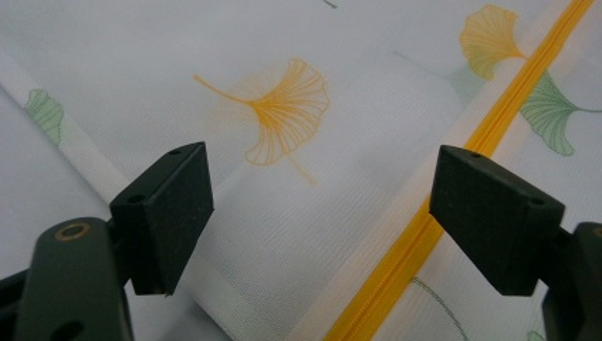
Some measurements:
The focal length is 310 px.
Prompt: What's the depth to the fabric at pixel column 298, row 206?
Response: That's 11.9 centimeters.

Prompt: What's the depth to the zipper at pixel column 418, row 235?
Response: That's 11.7 centimeters.

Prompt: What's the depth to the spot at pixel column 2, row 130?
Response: That's 12.3 centimeters.

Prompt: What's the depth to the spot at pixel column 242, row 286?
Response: That's 10.5 centimeters.

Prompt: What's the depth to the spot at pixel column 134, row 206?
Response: That's 6.5 centimeters.

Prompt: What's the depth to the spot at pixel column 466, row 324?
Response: That's 10.5 centimeters.

